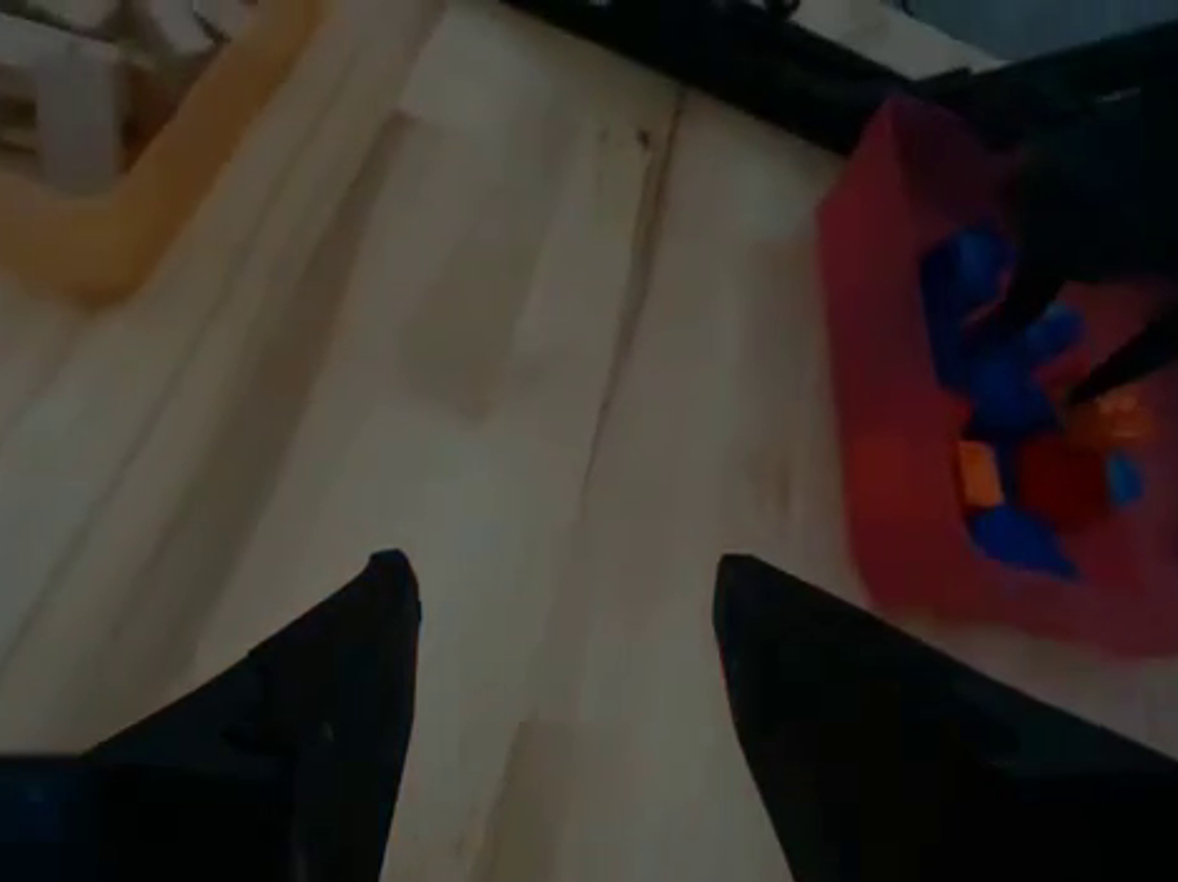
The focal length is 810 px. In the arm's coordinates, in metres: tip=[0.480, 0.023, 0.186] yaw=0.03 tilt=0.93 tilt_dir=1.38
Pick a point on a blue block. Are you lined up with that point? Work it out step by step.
Blue block: pixel (1013, 537)
Where the gripper would land if lowered straight down: (380, 801)
Error right in the picture ≈ 0.246 m
Error up in the picture ≈ 0.104 m
Picture right, in the arm's axes = (cos(yaw), sin(yaw)) = (cos(0.03), sin(0.03)) = (1.000, 0.030)
Picture up, in the arm's axes = (-sin(yaw), cos(yaw)) = (-0.030, 1.000)
Move = error right × picture right + error up × picture up = 0.246 × (1.000, 0.030) + 0.104 × (-0.030, 1.000) = (0.243, 0.111) m
Target = tip + move = (0.480, 0.023) + (0.243, 0.111) = (0.723, 0.134) m
Distance to move = √(0.243² + 0.111²) = 0.267 m
Lined up (within 0.02 m)? 0.267 ≥ 0.02, so no
